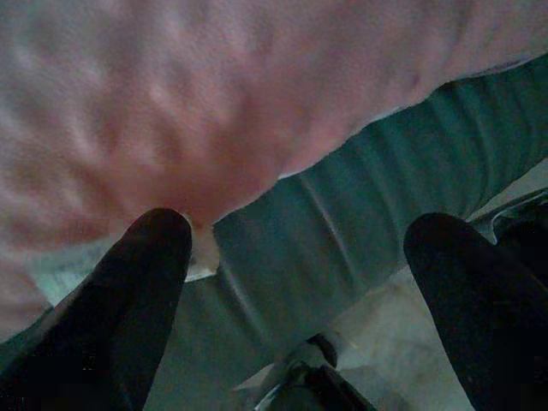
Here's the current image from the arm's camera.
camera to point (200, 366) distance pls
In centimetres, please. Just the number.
17.9
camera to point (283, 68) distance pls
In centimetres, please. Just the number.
10.3
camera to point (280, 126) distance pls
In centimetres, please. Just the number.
11.7
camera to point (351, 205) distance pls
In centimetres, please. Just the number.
17.4
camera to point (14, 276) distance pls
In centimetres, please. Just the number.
10.7
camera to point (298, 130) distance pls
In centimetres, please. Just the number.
12.2
